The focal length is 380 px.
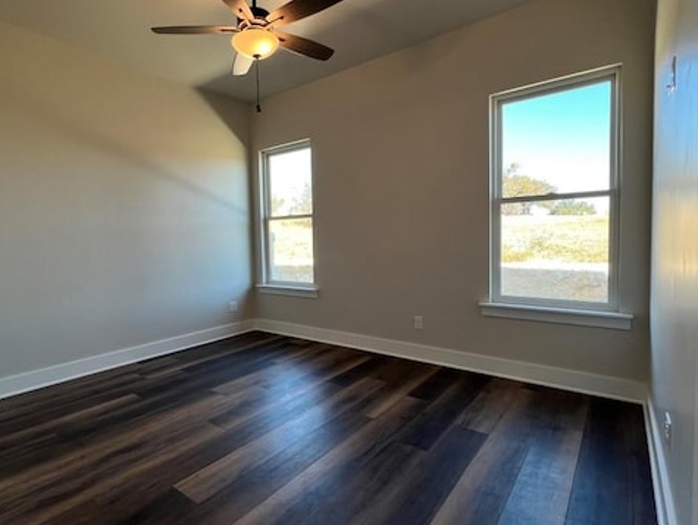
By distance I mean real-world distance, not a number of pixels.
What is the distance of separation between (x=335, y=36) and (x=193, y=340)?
3.36m

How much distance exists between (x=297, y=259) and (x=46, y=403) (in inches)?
108

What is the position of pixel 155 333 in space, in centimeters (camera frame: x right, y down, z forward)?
(-203, 73, 385)

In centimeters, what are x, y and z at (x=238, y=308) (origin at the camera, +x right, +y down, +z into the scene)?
(-140, 57, 473)

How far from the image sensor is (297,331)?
4.55m

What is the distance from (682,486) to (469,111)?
2.78 metres

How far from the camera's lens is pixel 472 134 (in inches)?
129

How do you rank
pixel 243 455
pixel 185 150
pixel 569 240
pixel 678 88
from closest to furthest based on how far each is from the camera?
1. pixel 678 88
2. pixel 243 455
3. pixel 569 240
4. pixel 185 150

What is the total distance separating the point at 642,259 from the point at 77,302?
4.40 m

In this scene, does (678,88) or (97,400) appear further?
(97,400)

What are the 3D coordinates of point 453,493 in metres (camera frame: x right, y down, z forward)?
(0.46, 1.05, 1.81)

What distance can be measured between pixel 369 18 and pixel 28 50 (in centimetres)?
275

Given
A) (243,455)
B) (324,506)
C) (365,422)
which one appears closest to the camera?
(324,506)

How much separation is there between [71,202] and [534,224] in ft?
12.7

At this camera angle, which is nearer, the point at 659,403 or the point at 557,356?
the point at 659,403

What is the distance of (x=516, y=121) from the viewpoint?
3.16 m

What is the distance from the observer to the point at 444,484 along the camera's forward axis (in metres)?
1.87

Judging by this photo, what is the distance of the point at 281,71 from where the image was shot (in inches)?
153

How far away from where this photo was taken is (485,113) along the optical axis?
3.19m

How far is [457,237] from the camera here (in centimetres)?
339

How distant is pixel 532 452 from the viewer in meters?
2.16

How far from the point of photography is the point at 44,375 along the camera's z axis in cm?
302

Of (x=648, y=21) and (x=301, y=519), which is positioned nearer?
(x=301, y=519)
